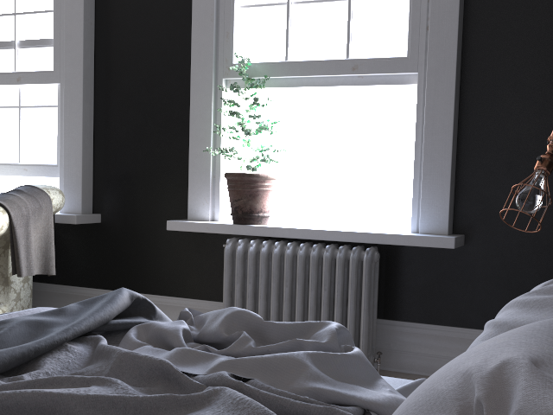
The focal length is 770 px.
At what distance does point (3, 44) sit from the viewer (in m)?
6.16

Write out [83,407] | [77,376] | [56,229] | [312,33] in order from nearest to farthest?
[83,407], [77,376], [312,33], [56,229]

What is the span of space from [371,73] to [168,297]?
221 cm

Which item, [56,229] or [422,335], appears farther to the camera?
[56,229]

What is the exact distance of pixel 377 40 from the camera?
4899mm

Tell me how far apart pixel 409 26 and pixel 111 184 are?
2532 millimetres

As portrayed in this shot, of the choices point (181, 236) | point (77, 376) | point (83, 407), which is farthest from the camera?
point (181, 236)

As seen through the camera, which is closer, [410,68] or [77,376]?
[77,376]

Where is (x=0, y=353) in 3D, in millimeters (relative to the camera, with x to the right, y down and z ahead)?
(-734, 387, 2016)

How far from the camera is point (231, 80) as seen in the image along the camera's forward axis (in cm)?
536

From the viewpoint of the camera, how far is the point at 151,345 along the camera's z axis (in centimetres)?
234

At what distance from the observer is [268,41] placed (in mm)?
5211

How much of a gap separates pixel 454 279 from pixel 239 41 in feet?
7.05

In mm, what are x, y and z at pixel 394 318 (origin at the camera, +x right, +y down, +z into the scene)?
(769, 724, 4971)

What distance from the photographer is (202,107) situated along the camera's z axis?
17.6ft

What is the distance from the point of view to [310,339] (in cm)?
223

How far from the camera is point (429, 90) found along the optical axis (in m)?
4.71

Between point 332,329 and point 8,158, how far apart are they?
4.75m

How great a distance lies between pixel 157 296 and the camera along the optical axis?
18.7ft

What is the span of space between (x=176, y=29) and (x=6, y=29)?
1.53 metres

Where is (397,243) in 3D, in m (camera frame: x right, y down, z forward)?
(0.73, 0.22, 4.65)

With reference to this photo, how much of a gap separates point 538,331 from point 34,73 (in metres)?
5.44

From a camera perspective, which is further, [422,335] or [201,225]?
[201,225]
